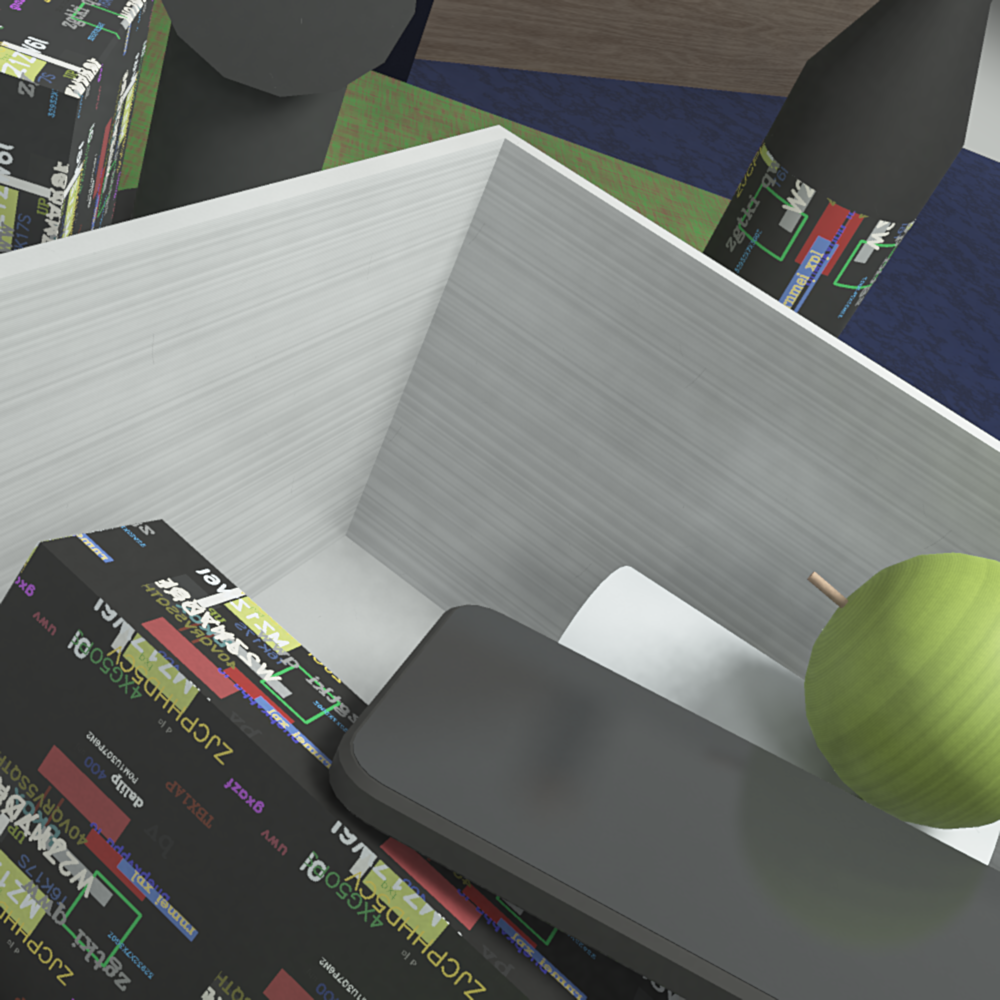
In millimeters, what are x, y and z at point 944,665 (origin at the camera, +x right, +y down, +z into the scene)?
(91, 34, 238)

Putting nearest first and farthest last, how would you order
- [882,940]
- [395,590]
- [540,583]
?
[882,940] → [540,583] → [395,590]

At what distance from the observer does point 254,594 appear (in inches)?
15.81

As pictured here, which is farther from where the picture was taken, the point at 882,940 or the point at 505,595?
the point at 505,595

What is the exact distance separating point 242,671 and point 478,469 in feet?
0.655

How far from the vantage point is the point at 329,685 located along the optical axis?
223 millimetres

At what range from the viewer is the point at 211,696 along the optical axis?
0.196 metres

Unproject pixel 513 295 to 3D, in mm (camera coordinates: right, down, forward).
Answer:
(4, -64, 366)

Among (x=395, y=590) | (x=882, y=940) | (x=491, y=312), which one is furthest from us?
(x=395, y=590)

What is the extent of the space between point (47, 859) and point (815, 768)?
0.573 feet

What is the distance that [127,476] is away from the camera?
283 millimetres

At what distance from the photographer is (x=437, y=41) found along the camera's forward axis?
3.284 metres

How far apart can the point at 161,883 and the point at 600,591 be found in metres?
0.143

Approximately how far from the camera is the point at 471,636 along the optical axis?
0.791ft

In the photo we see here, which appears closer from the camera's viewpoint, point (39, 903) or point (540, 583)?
point (39, 903)

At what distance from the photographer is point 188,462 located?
304 millimetres

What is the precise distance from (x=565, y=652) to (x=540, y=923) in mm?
65

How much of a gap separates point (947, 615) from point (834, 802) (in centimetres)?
4.5

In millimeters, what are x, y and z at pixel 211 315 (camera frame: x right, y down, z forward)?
(-67, -43, 270)

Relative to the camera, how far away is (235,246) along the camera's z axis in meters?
0.261

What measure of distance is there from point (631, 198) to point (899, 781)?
645mm

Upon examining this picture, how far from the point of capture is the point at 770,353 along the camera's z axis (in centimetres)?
33.1

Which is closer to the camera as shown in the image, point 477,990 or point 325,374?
point 477,990
